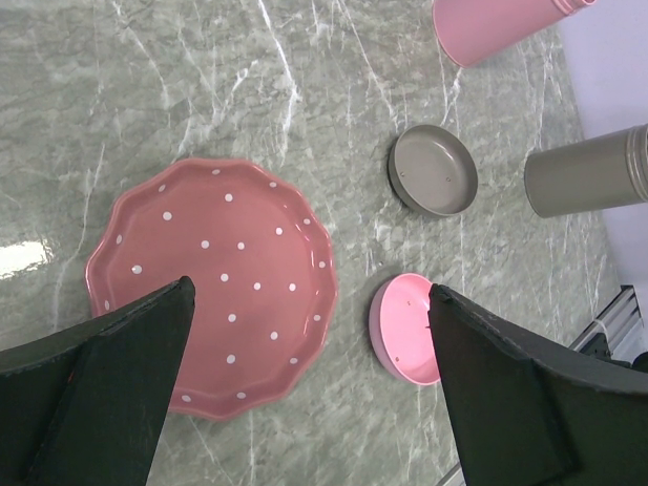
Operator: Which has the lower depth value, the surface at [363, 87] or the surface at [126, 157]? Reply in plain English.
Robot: The surface at [126, 157], it seems.
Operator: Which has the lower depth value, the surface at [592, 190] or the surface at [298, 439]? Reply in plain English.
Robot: The surface at [298, 439], it seems.
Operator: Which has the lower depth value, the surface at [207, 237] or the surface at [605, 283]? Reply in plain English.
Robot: The surface at [207, 237], it seems.
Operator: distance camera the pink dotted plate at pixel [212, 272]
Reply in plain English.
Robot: 31.9 centimeters.
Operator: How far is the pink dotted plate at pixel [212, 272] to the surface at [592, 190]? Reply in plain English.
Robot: My estimate is 51.9 centimeters.
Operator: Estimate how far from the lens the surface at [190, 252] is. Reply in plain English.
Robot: I'd say 31.1 centimeters.
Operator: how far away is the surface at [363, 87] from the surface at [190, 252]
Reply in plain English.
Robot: Around 26.4 centimeters, point to point.
